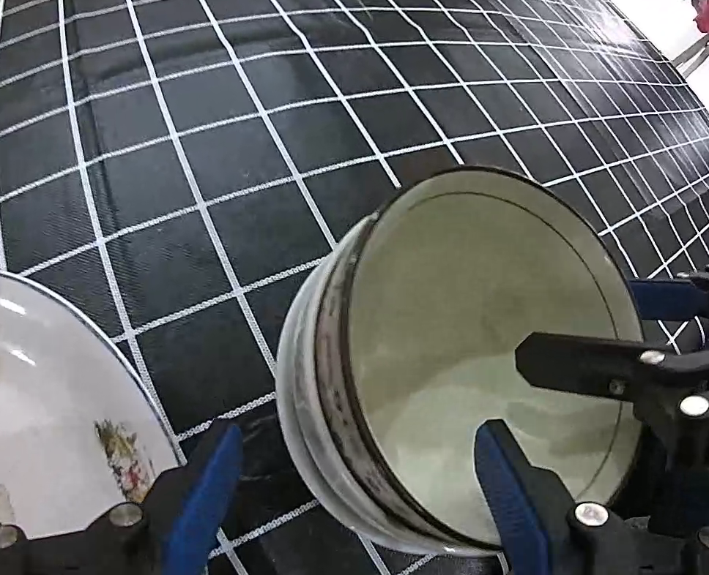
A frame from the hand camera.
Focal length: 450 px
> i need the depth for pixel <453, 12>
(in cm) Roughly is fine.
34 cm
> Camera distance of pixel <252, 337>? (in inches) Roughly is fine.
7 in
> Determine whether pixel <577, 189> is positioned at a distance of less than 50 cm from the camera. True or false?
True
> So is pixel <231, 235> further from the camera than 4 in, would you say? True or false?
True
